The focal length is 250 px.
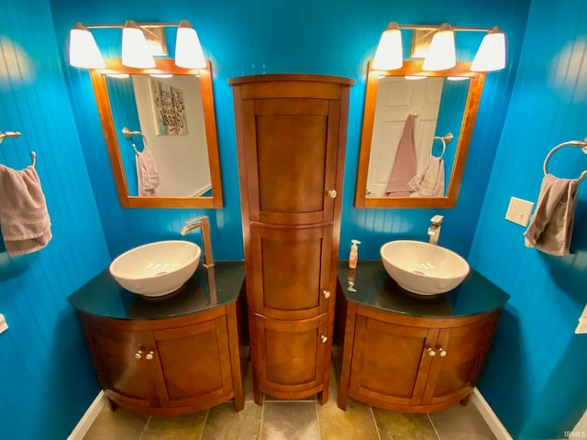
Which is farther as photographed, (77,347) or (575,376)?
(77,347)

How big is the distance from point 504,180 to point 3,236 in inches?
93.3

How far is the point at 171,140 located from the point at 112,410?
5.47 feet

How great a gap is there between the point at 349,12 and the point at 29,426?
244 cm

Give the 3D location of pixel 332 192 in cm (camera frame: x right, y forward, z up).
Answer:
(17, 107, 12)

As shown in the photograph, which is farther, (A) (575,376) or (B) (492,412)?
(B) (492,412)

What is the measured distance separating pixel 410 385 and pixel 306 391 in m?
0.57

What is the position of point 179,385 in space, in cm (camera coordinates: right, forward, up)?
(-61, 131, -88)

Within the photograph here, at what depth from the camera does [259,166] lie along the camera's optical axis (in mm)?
1039

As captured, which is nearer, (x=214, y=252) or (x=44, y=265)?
(x=44, y=265)

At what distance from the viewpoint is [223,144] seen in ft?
4.71

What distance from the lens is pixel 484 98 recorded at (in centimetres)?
138

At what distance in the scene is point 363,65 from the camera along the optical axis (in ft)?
4.34

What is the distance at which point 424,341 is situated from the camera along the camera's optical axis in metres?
1.22

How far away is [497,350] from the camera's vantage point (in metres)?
1.40

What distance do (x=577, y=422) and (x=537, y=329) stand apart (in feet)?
1.88

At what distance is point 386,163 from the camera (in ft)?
4.85

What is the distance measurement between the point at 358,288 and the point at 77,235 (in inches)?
62.6

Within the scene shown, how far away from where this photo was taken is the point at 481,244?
155 cm

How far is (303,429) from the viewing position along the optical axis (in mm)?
1412

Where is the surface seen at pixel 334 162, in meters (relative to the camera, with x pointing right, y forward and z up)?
(0.17, 1.05, 0.24)
